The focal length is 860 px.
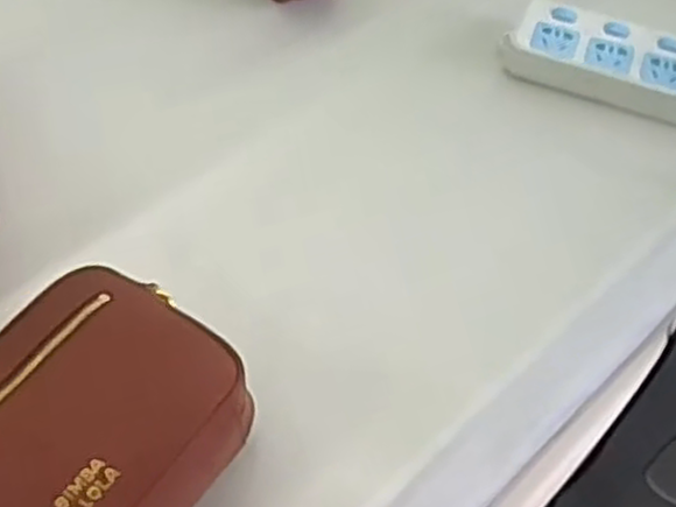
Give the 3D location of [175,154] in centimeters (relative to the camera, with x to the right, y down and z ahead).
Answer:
(-11.3, -6.9, 59.4)

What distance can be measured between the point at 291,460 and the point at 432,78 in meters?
0.322

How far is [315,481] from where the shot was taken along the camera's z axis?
454 mm

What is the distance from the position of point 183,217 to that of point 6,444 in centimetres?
21.2

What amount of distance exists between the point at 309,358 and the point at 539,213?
0.181 metres

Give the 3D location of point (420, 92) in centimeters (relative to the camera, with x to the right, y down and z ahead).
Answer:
(6.2, -12.1, 64.2)

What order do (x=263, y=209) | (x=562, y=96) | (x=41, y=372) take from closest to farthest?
(x=41, y=372) < (x=263, y=209) < (x=562, y=96)

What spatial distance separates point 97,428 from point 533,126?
36.5 centimetres

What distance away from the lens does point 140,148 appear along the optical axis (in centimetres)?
59.4

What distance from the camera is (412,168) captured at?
23.43 inches

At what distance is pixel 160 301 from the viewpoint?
440mm

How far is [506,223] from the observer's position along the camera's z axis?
1.835 ft

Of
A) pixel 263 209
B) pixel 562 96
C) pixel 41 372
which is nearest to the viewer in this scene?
pixel 41 372

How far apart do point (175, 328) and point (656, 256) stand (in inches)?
12.46

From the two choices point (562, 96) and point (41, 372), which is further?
point (562, 96)

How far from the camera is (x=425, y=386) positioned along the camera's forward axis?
489 millimetres

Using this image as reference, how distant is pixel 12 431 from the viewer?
1.291 feet

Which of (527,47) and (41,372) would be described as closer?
(41,372)

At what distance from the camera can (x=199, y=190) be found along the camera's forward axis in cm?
57.8

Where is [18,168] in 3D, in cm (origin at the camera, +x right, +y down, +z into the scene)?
(-21.3, -5.7, 57.0)

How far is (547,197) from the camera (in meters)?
0.571

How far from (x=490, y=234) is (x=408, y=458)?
16.4 centimetres

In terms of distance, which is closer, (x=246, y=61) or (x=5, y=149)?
(x=5, y=149)
